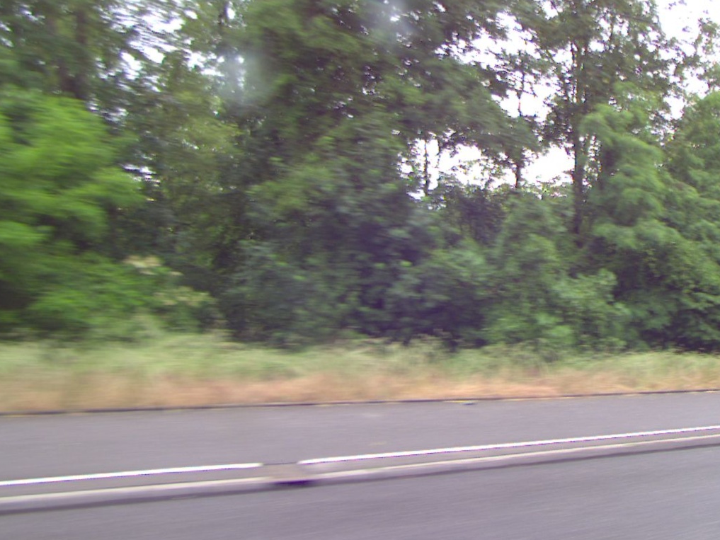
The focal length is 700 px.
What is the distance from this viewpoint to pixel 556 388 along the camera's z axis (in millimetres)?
11378

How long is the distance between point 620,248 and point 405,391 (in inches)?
381

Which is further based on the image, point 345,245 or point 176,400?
point 345,245

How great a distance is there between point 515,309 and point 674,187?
255 inches

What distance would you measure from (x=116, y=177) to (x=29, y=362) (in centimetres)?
427

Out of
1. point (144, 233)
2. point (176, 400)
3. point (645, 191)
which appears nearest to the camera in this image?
point (176, 400)

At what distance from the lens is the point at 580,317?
15.7 meters

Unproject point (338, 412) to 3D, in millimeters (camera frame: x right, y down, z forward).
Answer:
(-262, 1787, 9031)

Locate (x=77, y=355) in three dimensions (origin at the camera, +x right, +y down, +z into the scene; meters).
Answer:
(-4.12, 1.24, 10.81)

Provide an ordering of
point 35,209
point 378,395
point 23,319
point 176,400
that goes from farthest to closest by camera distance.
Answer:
point 35,209, point 23,319, point 378,395, point 176,400

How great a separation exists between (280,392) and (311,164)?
7.20m

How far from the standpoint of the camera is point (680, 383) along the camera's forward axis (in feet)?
41.0

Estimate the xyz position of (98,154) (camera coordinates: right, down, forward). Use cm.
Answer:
(-514, -217, 1486)

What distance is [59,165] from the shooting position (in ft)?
47.3

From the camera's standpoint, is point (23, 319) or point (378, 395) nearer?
point (378, 395)

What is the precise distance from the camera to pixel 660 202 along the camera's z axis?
708 inches

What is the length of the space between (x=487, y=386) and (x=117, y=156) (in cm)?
1086

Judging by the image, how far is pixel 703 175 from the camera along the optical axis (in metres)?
19.4

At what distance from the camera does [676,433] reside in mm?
8643

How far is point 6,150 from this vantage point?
14590mm

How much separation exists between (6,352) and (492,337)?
8.81 m

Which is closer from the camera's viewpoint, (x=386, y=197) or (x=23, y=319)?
(x=23, y=319)

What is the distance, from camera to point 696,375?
13151mm
